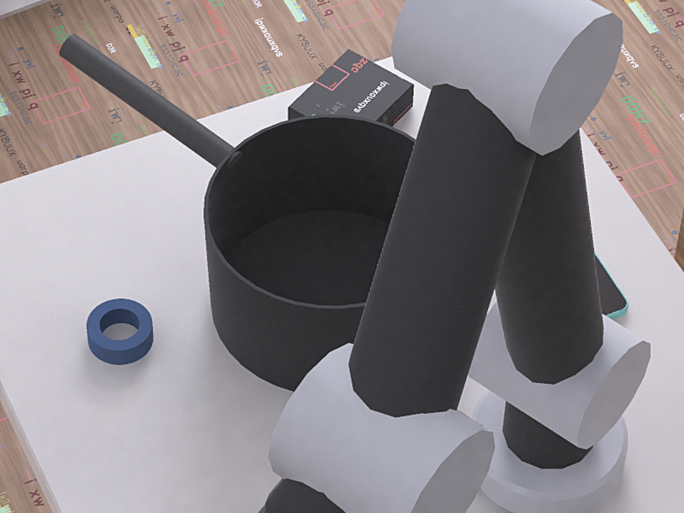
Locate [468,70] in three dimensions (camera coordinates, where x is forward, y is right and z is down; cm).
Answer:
(142.2, 7.3, -10.6)

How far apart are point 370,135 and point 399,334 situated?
1.889 ft

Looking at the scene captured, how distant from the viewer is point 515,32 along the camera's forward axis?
55.41 inches

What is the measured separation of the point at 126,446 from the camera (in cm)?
192.9

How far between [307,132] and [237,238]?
0.365 ft

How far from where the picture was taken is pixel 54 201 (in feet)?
6.85

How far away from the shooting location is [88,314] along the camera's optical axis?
2.01 m

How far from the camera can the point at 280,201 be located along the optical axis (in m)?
2.06

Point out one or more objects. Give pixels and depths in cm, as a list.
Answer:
- pot (281,222): 207.2 cm

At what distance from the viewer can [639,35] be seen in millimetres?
3216

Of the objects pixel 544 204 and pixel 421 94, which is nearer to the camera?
pixel 544 204

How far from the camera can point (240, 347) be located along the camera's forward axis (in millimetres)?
1963

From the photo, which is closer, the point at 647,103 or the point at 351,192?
the point at 351,192

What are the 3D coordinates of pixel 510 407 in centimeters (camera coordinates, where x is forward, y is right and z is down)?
(185.8, 12.6, 11.3)

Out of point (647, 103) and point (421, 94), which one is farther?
point (647, 103)

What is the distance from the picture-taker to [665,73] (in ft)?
10.41

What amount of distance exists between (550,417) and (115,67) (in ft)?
1.55

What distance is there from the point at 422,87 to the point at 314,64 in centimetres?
100.5
